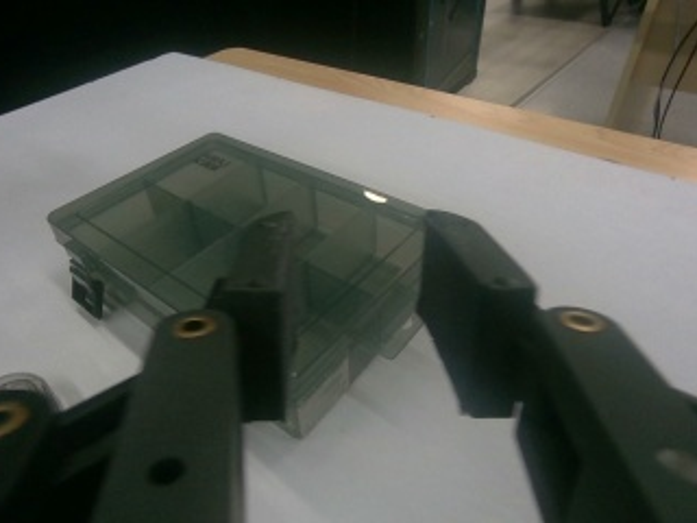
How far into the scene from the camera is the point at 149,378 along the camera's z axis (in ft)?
0.20

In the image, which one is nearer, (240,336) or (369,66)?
(240,336)

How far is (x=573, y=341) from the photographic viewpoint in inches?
2.70

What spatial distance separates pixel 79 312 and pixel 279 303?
0.25 meters

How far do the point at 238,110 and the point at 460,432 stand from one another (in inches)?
15.43

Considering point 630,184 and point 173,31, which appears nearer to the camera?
point 630,184

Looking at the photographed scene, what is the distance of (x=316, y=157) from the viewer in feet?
1.32

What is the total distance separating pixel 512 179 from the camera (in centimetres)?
36.8

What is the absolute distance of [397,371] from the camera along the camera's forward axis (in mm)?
241

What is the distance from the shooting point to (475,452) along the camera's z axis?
209 mm

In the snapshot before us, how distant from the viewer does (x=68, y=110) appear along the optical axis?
0.50m

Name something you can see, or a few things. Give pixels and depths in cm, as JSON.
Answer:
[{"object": "box", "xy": [160, 219], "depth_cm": 27.3}]

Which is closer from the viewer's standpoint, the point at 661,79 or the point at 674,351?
the point at 674,351

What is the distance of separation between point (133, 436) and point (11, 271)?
0.32 meters

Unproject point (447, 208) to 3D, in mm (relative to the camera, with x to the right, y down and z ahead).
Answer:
(71, -38, 343)

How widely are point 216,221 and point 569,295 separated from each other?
0.680ft

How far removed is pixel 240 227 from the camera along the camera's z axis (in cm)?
26.7

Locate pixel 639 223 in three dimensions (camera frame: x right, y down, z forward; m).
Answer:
(0.193, -0.025, 0.322)
